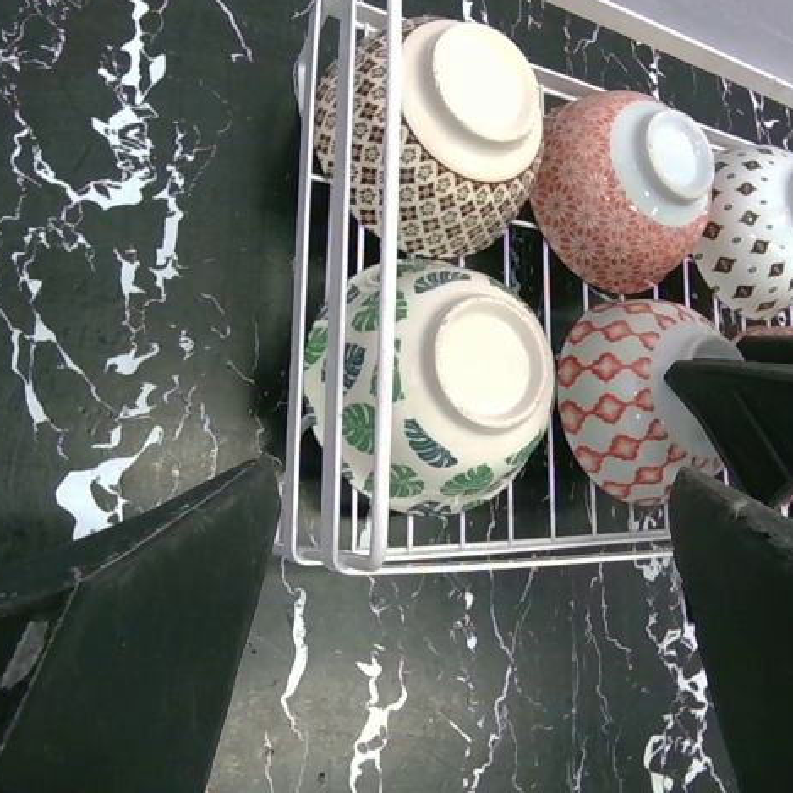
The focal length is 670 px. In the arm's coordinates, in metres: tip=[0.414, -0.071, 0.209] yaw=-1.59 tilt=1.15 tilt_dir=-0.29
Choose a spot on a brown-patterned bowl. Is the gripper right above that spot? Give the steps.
Brown-patterned bowl: at (469, 87)
Spot straight below the gripper: (375, 487)
Error right in the picture ≈ 0.045 m
Error up in the picture ≈ 0.168 m
Picture right, in the arm's axes = (cos(yaw), sin(yaw)) = (cos(-1.59), sin(-1.59)) = (-0.019, -1.000)
Picture up, in the arm's axes = (-sin(yaw), cos(yaw)) = (1.000, -0.019)
Move = error right × picture right + error up × picture up = 0.045 × (-0.019, -1.000) + 0.168 × (1.000, -0.019) = (0.167, -0.048) m
New position = tip + move = (0.414, -0.071) + (0.167, -0.048) = (0.581, -0.119) m
Distance to move = √(0.167² + (-0.048)²) = 0.174 m
Lined up (within 0.02 m)? 0.174 ≥ 0.02, so no
